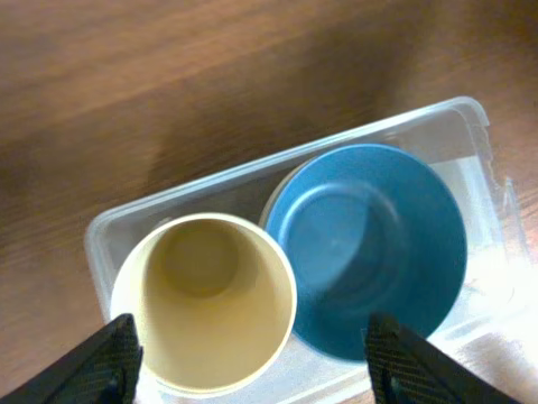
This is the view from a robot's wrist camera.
<question>Please report the left/right offset of the blue bowl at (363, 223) from the gripper. Answer in metres.</question>
<answer>right by 0.101 metres</answer>
<question>how much distance between gripper fingers and the container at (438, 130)
Answer in metres.</question>
<answer>0.288 metres</answer>
<question>Along the approach vector, what's the offset from the TCP to the blue bowl in metres?</question>
<answer>0.229 metres</answer>
